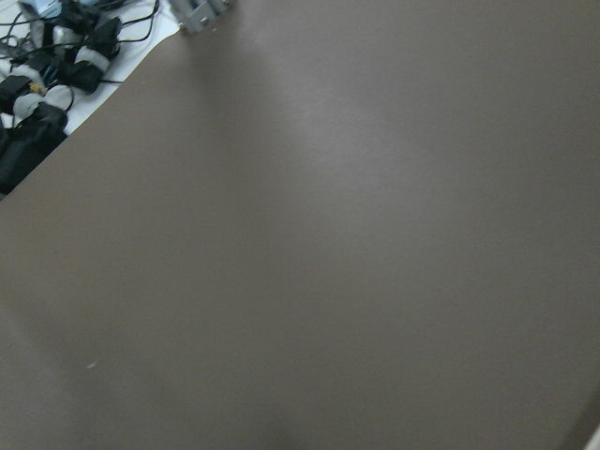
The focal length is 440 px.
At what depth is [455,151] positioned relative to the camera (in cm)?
36.1

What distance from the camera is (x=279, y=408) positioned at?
344 millimetres

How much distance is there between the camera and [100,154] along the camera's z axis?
0.507 meters

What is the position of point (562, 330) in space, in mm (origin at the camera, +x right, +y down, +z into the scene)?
(178, 70, 294)

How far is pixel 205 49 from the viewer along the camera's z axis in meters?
0.505

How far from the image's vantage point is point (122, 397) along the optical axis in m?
0.396

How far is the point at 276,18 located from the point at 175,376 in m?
0.388

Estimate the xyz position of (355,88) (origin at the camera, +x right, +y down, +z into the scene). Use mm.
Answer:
(52, -132, 413)

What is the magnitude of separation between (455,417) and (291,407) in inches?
4.78

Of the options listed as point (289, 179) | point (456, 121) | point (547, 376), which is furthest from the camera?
point (289, 179)

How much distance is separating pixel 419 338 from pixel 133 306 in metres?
0.270

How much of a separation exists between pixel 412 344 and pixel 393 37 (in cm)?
28.5

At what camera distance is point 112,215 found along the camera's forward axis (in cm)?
47.0

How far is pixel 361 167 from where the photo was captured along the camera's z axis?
385 mm

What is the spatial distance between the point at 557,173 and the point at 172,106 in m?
0.390

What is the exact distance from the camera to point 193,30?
1.776 feet

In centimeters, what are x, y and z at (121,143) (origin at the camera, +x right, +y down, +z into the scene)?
(-20.6, -9.6, 50.1)

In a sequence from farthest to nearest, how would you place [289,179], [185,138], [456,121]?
[185,138] → [289,179] → [456,121]

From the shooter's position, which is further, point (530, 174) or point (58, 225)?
point (58, 225)

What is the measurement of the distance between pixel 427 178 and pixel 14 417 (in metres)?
0.458

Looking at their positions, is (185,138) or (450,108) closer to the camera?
(450,108)

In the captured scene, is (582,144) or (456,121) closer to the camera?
(582,144)

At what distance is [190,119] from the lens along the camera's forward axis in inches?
18.68
